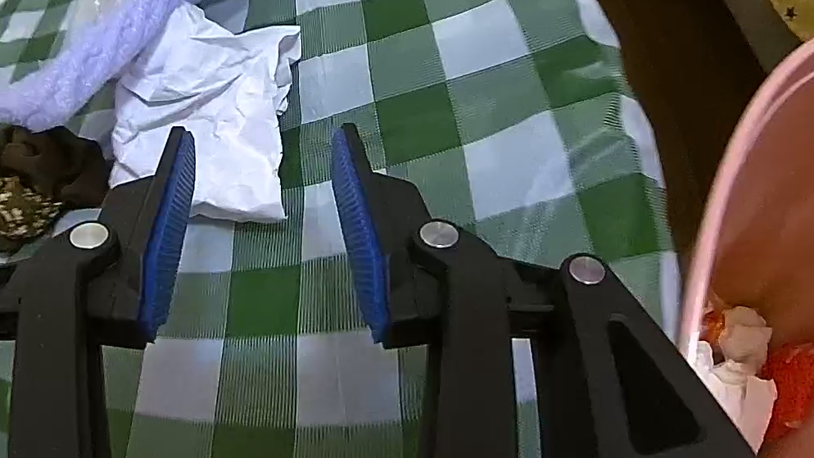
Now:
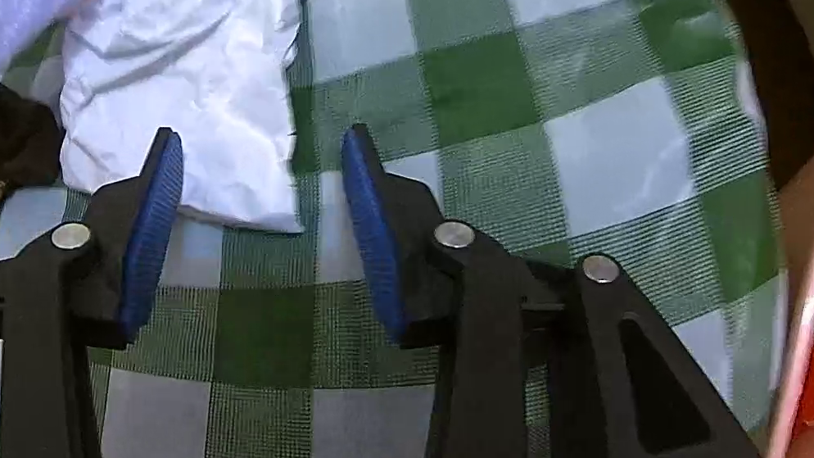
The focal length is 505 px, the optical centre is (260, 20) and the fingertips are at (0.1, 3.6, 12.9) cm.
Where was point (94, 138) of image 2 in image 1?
[137, 164]
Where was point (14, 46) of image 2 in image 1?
[89, 93]
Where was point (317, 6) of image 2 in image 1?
[304, 69]
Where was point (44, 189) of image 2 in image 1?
[92, 208]
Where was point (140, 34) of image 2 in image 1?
[175, 88]
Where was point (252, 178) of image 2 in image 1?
[252, 182]
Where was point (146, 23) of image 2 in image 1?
[180, 80]
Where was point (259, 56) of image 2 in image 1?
[260, 101]
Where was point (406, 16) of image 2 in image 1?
[368, 75]
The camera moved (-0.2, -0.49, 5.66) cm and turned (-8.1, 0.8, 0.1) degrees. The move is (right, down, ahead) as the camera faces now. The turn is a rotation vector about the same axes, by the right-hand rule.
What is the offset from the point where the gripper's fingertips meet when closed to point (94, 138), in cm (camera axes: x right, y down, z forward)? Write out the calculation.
Same point in image 1: (137, 164)
Lens distortion: small
Without the rotation = (137, 164) rotated by (8.1, -0.8, -0.1) degrees = (133, 90)
Disparity in y = 90 - 138 = -48 px
Pixels from centre = 90 - 20 = 70 px
Depth = (focal length * move down - pixels from centre * move ahead) / disparity = (505 * (-0.49) - 70 * 5.66) / (-48) = (-247.45 - 396.2) / (-48) = -643.65 / (-48) = 13.4 cm
Right of the camera ~ -4.7 cm
Down from the camera ~ 3.3 cm
Offset = (right, down, depth) - fingertips = (-4.7, 3.3, 13.4) - (0.1, 3.6, 12.9) = (-4.8, -0.3, 0.5) cm
Between the fingers? maybe
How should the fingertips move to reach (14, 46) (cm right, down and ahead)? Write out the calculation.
Same point in image 1: (89, 93)
Lens distortion: too large to triangulate
Depth by eye ~ 13.9 cm
Right of the camera ~ -7.4 cm
Down from the camera ~ 0.8 cm
Offset = (right, down, depth) - fingertips = (-7.4, 0.8, 13.9) - (0.1, 3.6, 12.9) = (-7.5, -2.8, 1.0) cm
Between the fingers? no
